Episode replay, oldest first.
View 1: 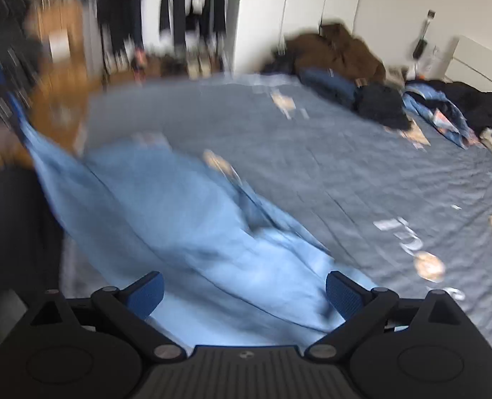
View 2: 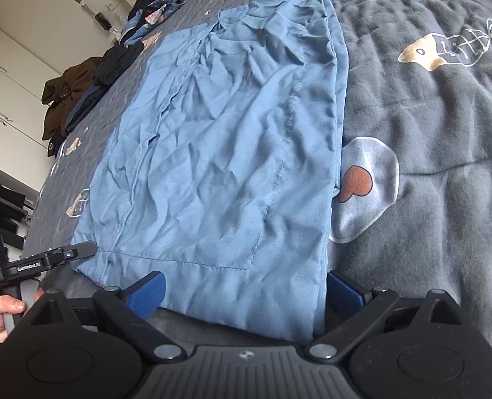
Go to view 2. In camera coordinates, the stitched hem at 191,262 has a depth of 175 millimeters.
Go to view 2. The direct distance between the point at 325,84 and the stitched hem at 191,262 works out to 173 millimeters.
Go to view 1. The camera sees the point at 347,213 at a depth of 425 millimeters.
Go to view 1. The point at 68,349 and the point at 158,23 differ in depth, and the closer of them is the point at 68,349.
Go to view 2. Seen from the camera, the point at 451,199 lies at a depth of 114 millimeters.
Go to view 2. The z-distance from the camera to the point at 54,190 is 582 millimeters.
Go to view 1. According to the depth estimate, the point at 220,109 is 675 millimeters from the camera.
